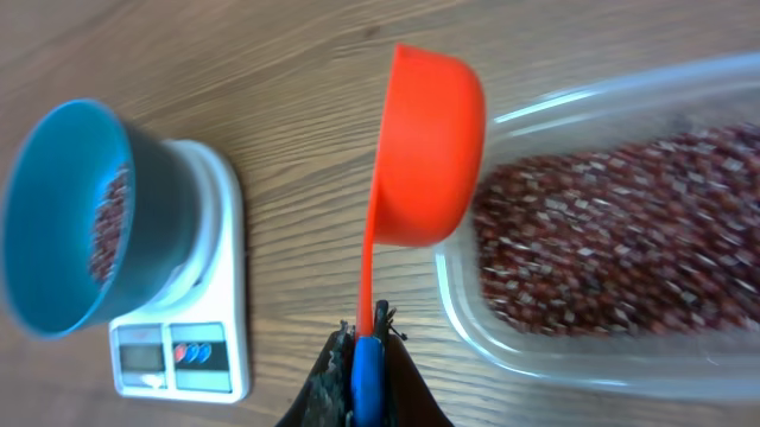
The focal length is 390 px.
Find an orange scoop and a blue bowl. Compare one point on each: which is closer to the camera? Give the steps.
Orange scoop: pixel (429, 154), depth ≈ 10.5 cm
Blue bowl: pixel (83, 142), depth ≈ 31.7 cm
Compare the depths: 10.5 < 31.7
Closer: orange scoop
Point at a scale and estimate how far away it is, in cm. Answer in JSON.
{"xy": [178, 339], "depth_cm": 31.9}
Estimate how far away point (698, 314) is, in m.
0.166
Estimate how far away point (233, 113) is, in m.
0.355
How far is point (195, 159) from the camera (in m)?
0.314
